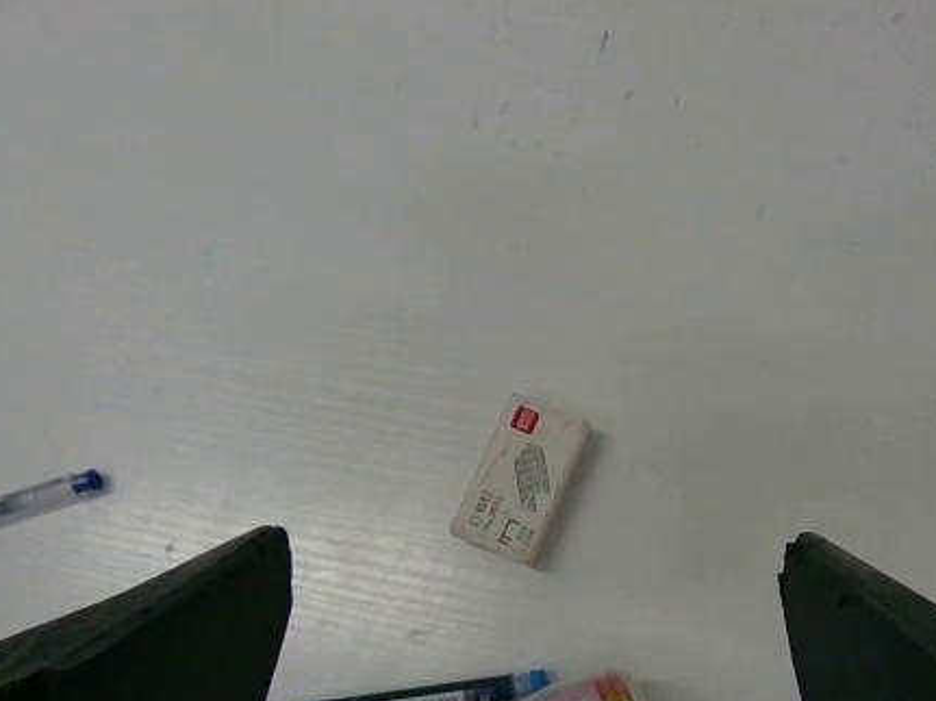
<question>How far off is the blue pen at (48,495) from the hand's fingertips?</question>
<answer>25.4 cm from the fingertips.</answer>
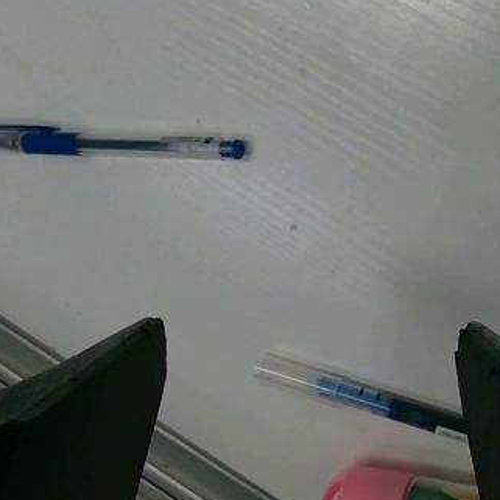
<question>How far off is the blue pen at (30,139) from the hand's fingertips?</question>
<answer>20.2 cm from the fingertips.</answer>
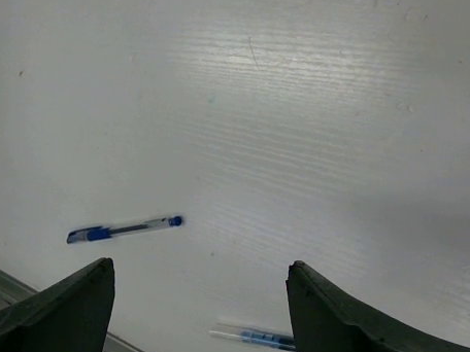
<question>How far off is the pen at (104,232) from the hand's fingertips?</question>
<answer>25.2 cm from the fingertips.</answer>
